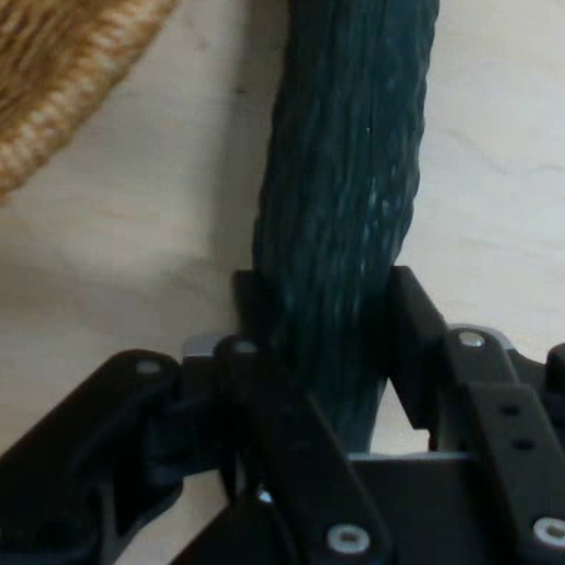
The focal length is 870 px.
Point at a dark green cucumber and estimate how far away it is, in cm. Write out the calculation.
Pixel: (355, 91)
Endpoints: (269, 146), (419, 165)
Size in pixels = √((419 - 269)² + (165 - 146)²) = 151 px
Actual size ≈ 3.2 cm
Depth = focal length · actual size / size in pixels = 870 · 3.2 / 151 = 18.4 cm
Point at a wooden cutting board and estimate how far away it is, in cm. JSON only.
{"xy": [542, 163], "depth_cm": 22.8}
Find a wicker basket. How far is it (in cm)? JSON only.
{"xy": [10, 91], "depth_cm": 20.6}
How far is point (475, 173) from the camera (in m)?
0.227
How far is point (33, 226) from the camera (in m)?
0.218
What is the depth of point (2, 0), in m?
0.214
